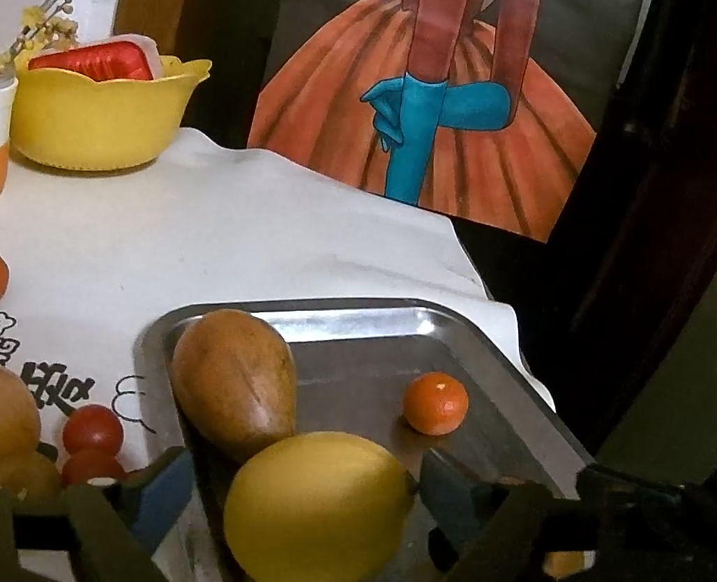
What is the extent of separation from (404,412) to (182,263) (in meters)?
0.182

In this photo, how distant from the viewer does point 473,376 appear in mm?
305

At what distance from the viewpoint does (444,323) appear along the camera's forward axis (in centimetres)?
33.2

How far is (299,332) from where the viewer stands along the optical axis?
29.2 cm

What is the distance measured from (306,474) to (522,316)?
99.8cm

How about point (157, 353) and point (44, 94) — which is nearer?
point (157, 353)

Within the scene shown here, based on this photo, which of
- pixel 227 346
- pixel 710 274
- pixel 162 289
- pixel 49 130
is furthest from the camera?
pixel 710 274

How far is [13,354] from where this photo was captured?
8.28 inches

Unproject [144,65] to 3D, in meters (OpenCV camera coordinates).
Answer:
(-0.173, -0.193, 0.377)

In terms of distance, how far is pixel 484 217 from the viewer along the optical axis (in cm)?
93.7

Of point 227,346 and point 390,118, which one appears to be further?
point 390,118

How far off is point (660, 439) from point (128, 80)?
2.863 ft

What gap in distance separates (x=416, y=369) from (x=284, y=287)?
10.8 cm

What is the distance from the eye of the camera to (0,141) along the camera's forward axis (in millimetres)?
307

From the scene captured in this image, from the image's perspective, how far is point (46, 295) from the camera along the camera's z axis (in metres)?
0.257

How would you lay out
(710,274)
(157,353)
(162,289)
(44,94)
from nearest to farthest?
(157,353) < (162,289) < (44,94) < (710,274)

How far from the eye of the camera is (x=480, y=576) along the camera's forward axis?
6.4cm

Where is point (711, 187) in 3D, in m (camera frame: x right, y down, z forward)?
(0.604, -0.187, 0.720)

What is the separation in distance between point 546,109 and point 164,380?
835 mm

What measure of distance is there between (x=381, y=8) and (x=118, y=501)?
0.798 m

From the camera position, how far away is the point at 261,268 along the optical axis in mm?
362

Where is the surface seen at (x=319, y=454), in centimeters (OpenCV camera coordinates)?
(-1.1, 4.7, 14.5)

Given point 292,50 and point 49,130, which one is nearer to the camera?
point 49,130
